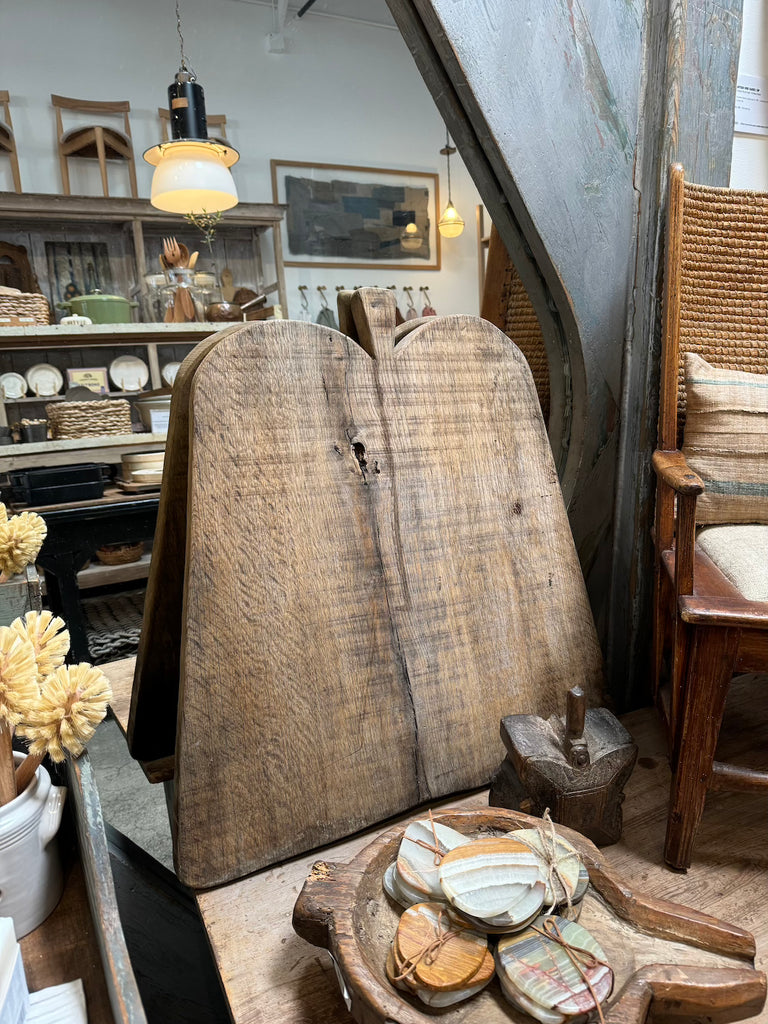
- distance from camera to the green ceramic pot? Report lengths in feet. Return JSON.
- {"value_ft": 10.4}
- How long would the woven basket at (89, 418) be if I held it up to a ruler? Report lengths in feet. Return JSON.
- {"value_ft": 1.0}
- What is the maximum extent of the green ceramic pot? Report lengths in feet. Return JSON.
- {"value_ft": 0.9}
